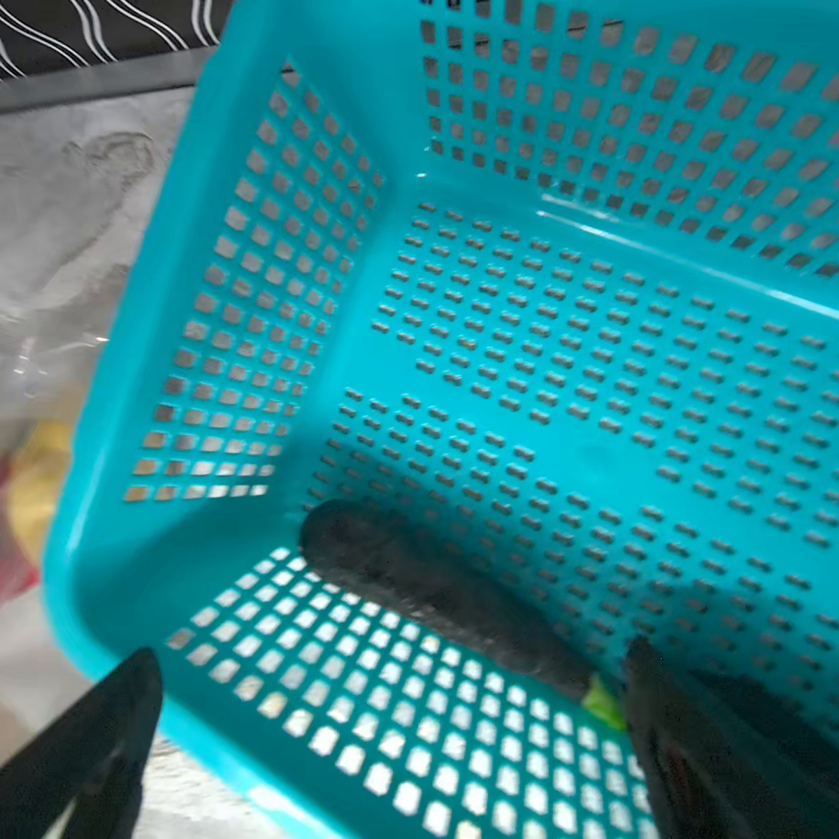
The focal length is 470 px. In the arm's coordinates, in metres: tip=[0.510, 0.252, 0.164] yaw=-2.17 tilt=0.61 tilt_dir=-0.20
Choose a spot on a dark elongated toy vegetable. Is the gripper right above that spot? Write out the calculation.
Dark elongated toy vegetable: at (438, 581)
Spot straight below the gripper: (466, 540)
Error right in the picture ≈ -0.009 m
Error up in the picture ≈ -0.012 m
Picture right, in the arm's axes = (cos(yaw), sin(yaw)) = (cos(-2.17), sin(-2.17)) = (-0.564, -0.826)
Picture up, in the arm's axes = (-sin(yaw), cos(yaw)) = (0.826, -0.564)
Move = error right * picture right + error up * picture up = -0.009 * (-0.564, -0.826) + (-0.012) * (0.826, -0.564) = (-0.005, 0.014) m
Goal = tip + move = (0.510, 0.252) + (-0.005, 0.014) = (0.505, 0.266) m
Distance to move = sqrt((-0.005)^2 + 0.014^2) = 0.015 m
Lined up (within 0.02 m)? 0.015 < 0.02, so yes
